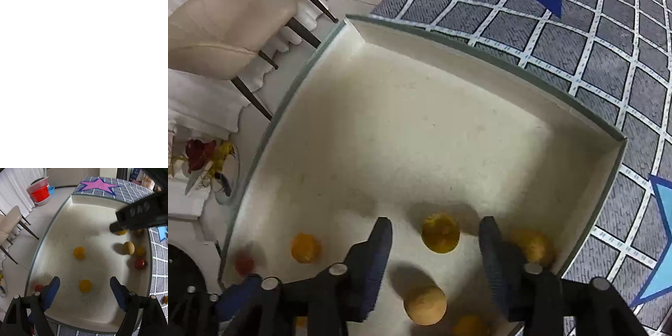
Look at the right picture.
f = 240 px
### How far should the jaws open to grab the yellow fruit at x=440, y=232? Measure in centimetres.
around 2.0 cm

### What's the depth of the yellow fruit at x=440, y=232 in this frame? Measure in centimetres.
around 12.0 cm

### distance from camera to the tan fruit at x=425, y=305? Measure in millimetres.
around 111 mm

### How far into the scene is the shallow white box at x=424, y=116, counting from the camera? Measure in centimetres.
around 15.5 cm

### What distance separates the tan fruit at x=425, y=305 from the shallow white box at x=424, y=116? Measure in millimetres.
around 115 mm

